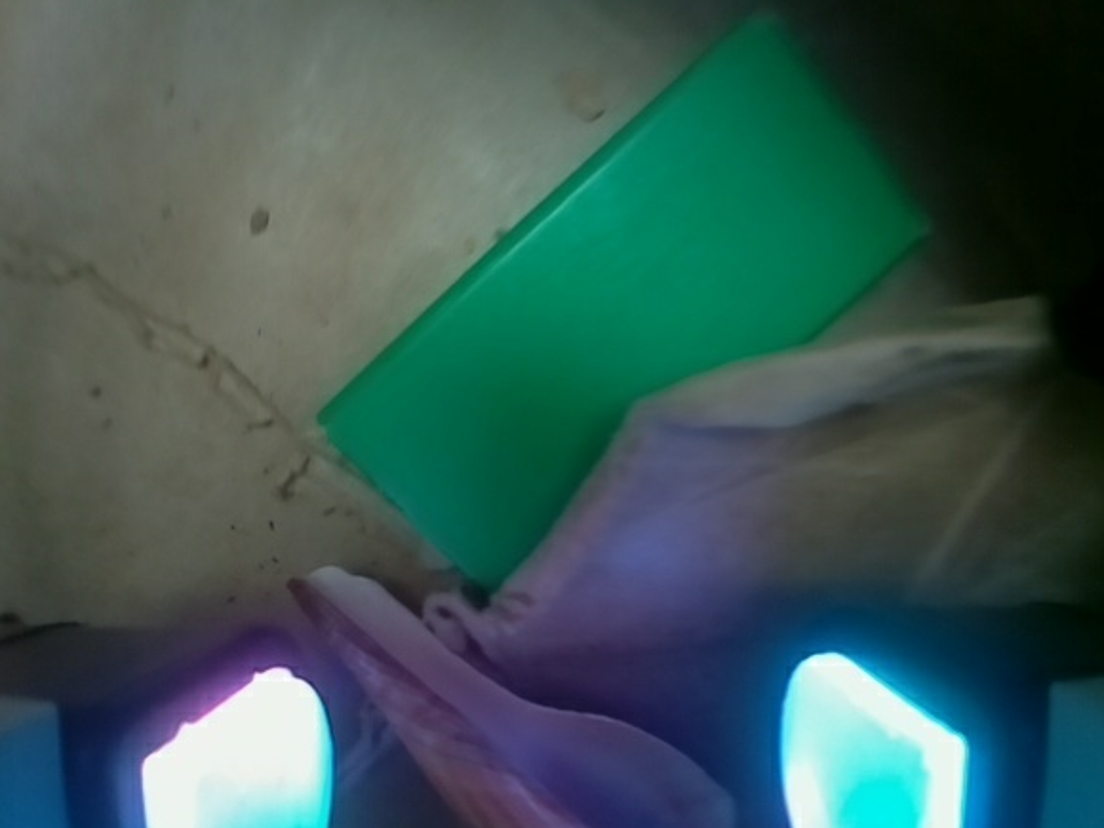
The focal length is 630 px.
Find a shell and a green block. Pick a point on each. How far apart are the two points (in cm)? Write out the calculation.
Shell: pixel (587, 752), depth ≈ 7.2 cm
Green block: pixel (634, 288), depth ≈ 6.3 cm
Difference in the image plane ≈ 5.1 cm
Depth difference = 7.2 - 6.3 = 0.9 cm
Distance = sqrt(difference in the image plane^2 + depth difference^2) = sqrt(5.1^2 + 0.9^2) = 5.2 cm
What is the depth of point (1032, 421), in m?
0.075
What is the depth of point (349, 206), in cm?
7.4
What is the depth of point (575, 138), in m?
0.075
